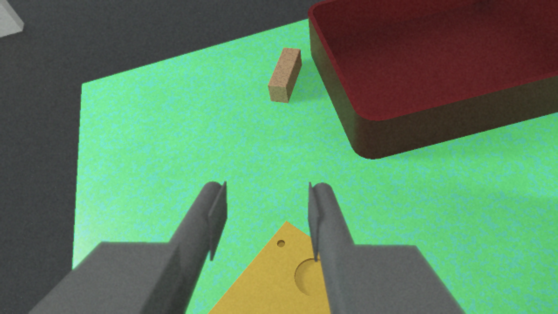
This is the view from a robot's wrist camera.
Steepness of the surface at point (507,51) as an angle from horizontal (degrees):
0°
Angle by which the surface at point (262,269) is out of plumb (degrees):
90°
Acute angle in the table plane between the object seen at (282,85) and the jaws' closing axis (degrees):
75°
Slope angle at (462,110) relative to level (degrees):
90°
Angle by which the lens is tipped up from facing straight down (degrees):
37°
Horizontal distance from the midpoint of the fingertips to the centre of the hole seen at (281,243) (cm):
6 cm
